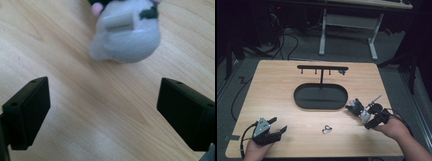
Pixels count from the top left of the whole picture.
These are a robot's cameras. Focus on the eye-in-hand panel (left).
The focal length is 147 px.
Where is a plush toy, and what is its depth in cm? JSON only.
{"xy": [126, 32], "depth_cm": 9.8}
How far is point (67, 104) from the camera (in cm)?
15.5
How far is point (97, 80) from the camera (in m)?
0.155
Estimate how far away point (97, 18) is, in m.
0.147
